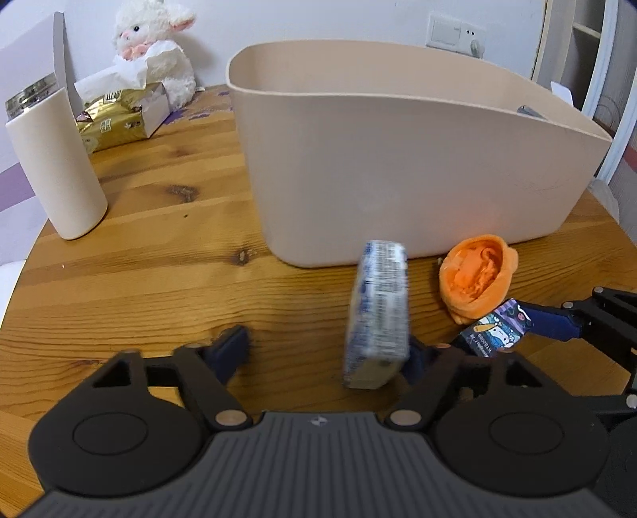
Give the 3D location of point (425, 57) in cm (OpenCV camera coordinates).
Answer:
(11.4, -21.5, 25.0)

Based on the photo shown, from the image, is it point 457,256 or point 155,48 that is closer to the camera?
point 457,256

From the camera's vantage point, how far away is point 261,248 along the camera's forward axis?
0.205 meters

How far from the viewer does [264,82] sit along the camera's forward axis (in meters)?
0.240

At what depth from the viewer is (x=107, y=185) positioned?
269 millimetres

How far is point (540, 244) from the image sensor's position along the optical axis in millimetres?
214

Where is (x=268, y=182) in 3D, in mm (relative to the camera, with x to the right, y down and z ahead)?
(-24, -36, 135)

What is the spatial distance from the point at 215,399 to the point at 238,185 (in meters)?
0.221

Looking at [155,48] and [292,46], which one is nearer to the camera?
[292,46]

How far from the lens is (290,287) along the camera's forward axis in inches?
7.22

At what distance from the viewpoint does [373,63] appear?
0.251 meters

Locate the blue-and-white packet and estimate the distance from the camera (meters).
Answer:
(378,315), 0.118 meters

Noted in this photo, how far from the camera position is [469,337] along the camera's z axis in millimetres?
137

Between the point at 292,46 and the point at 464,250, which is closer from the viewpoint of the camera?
the point at 464,250

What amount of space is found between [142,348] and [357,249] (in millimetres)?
142

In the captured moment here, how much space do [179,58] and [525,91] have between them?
50.5 cm

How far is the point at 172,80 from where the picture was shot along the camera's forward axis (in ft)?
1.239

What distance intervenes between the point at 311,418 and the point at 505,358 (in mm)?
68
